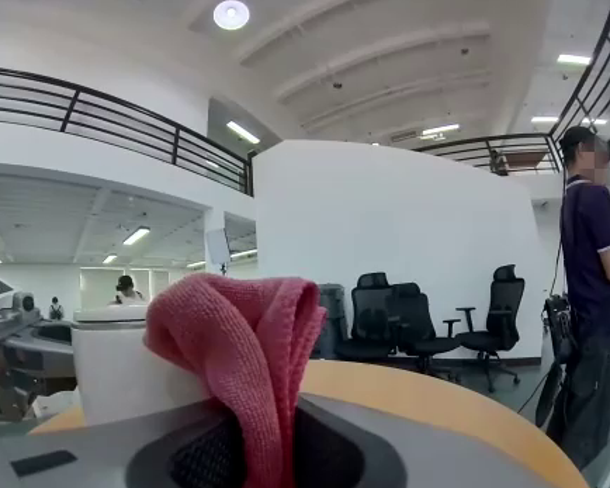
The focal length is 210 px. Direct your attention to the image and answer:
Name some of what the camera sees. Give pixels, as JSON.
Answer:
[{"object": "standing person", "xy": [592, 297]}]

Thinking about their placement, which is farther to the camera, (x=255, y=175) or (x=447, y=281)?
(x=255, y=175)

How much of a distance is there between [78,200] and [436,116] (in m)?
9.203

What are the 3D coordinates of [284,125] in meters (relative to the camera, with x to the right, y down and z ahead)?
(-0.487, -3.340, 5.823)

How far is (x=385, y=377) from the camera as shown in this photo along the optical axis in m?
0.545

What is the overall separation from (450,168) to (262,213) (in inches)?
116.51

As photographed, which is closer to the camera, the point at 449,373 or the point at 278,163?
the point at 449,373

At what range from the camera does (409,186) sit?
2775mm

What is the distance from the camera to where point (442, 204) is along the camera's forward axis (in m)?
2.567

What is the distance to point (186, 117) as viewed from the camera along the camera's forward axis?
317.8 cm

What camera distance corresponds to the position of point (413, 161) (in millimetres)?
2809

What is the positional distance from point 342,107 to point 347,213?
15.441ft

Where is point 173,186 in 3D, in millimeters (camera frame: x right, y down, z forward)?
(-1699, -833, 2525)

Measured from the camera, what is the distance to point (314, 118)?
6439mm

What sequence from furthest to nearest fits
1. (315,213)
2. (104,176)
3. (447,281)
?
(315,213) → (447,281) → (104,176)

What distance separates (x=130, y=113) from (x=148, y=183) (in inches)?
46.90

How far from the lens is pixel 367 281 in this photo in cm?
235.8

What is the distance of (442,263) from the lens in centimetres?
242.9
